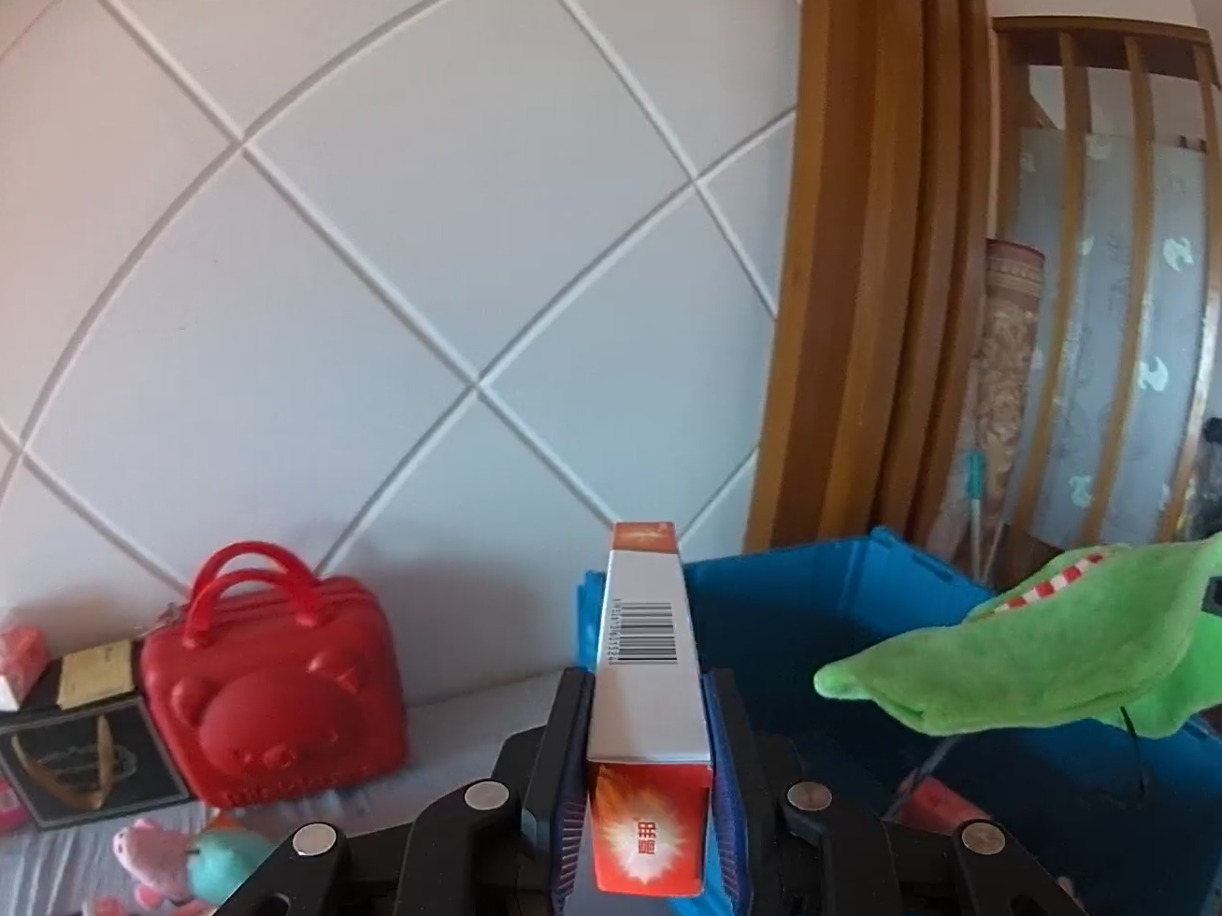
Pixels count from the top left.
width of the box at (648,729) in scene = 22 mm
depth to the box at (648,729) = 104 mm
